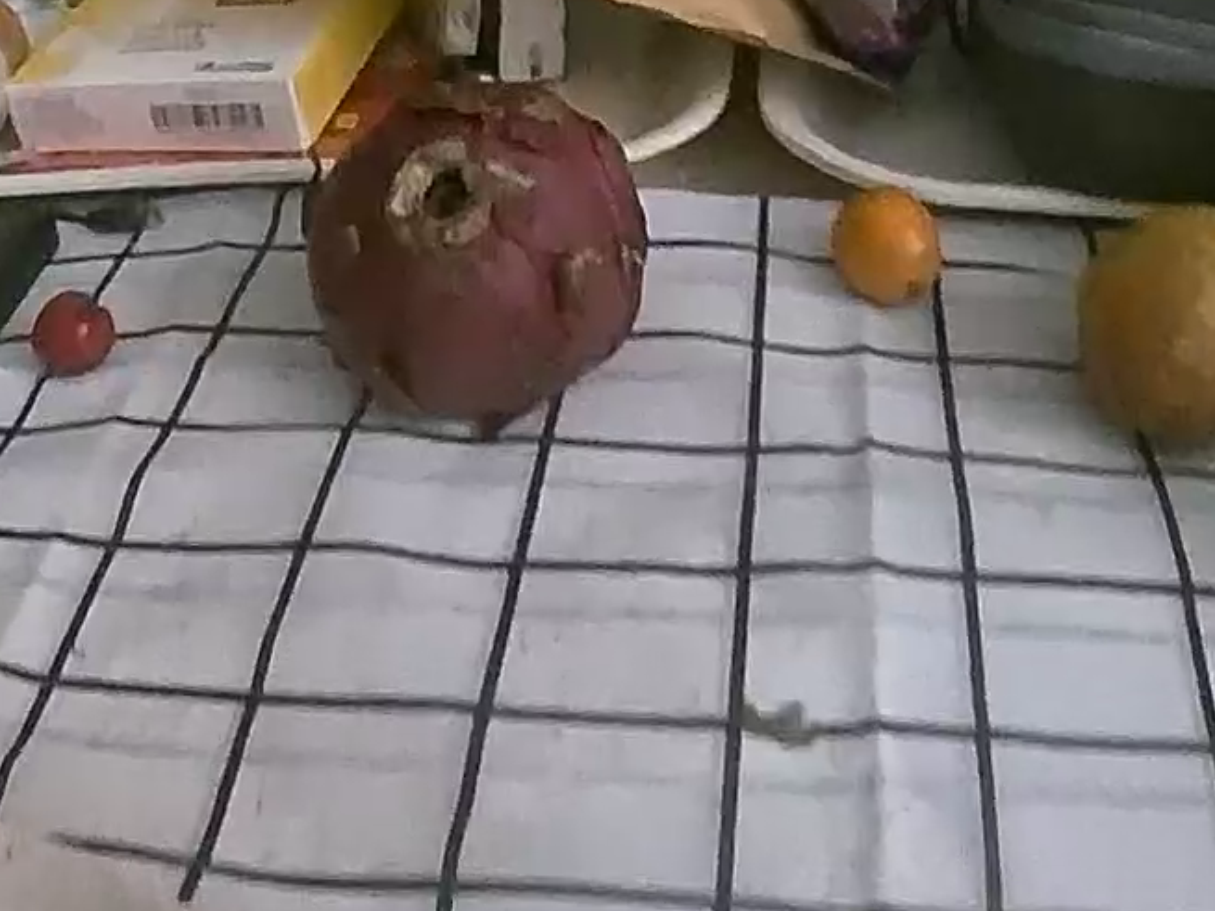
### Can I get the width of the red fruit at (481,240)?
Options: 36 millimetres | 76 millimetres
76 millimetres

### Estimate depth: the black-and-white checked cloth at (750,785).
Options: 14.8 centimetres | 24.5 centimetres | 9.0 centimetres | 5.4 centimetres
24.5 centimetres

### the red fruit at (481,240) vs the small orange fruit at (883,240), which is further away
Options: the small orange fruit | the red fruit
the small orange fruit

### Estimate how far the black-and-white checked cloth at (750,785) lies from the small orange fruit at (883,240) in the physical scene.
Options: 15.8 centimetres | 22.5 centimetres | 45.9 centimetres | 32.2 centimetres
15.8 centimetres

